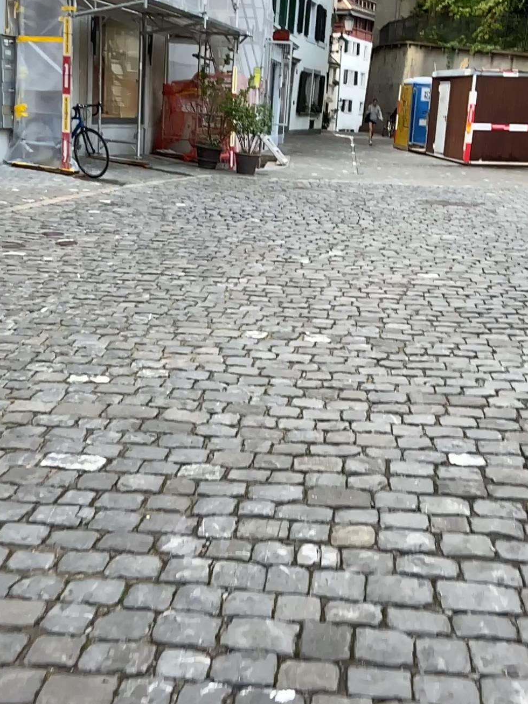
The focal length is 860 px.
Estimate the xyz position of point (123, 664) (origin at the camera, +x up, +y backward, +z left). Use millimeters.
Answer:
(-723, -2002, 326)

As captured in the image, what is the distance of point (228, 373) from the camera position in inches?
158

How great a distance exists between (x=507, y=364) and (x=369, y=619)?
7.53 ft

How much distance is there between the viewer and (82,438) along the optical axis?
128 inches

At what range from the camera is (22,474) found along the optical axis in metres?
2.95

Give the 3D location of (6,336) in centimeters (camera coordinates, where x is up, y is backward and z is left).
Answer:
(8, -449, 135)

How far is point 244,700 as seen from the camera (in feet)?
6.20

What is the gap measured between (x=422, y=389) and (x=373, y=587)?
1.65 m

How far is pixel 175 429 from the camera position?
3356mm

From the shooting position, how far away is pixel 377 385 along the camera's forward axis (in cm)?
390

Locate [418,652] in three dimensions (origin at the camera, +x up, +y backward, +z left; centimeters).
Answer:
(-72, -206, -37)

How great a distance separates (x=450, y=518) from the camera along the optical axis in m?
2.70

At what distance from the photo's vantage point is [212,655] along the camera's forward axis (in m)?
2.04

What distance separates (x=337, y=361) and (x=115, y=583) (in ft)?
6.99

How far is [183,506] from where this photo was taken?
2.75 meters
